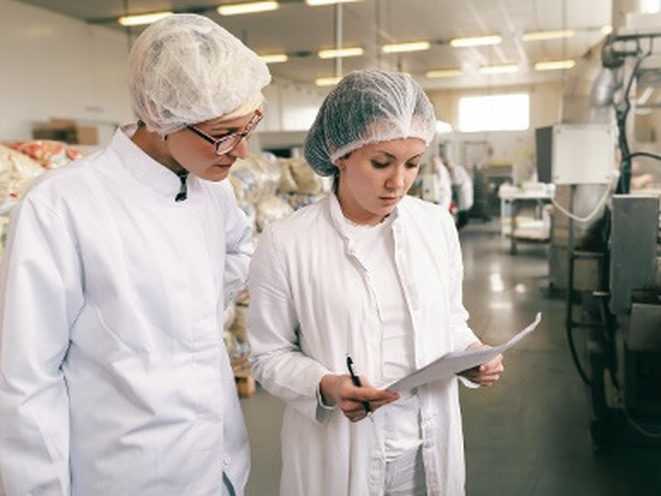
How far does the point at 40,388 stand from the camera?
95 cm

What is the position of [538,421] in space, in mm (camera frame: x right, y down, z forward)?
(1037, 865, 2874)

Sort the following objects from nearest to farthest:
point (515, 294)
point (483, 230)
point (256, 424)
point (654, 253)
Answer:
1. point (654, 253)
2. point (256, 424)
3. point (515, 294)
4. point (483, 230)

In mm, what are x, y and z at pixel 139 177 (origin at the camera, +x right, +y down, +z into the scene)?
(-333, -124, 1063)

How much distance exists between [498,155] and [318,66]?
13.6 feet

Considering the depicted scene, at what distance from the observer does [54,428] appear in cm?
96

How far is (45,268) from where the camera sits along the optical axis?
932 mm

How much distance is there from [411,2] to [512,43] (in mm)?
3122

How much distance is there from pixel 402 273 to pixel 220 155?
16.3 inches

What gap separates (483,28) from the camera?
860 cm

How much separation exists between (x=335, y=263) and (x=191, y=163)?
0.33 meters

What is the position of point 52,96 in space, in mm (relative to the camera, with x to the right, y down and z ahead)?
(-3408, -1862, 7532)

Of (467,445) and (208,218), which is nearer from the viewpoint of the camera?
(208,218)

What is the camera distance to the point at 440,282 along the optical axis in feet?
3.96

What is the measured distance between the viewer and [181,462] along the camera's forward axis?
106cm

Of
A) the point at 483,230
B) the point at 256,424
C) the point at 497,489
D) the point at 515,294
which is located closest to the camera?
the point at 497,489

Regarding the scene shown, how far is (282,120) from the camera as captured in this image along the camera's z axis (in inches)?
497

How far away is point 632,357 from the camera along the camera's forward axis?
207 cm

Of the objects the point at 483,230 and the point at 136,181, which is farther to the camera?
the point at 483,230

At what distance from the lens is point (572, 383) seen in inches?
131

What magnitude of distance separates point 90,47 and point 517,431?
25.4 ft

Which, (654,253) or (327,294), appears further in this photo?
(654,253)
